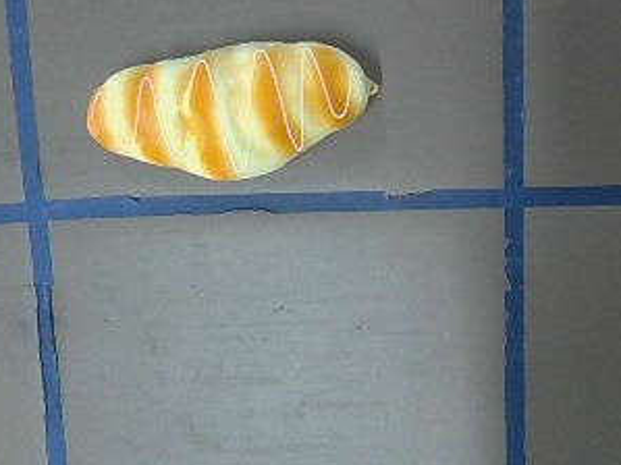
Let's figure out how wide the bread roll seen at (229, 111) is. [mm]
~62mm.
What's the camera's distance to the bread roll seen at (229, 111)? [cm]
~44.0cm.
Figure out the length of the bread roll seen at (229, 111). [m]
~0.134m.
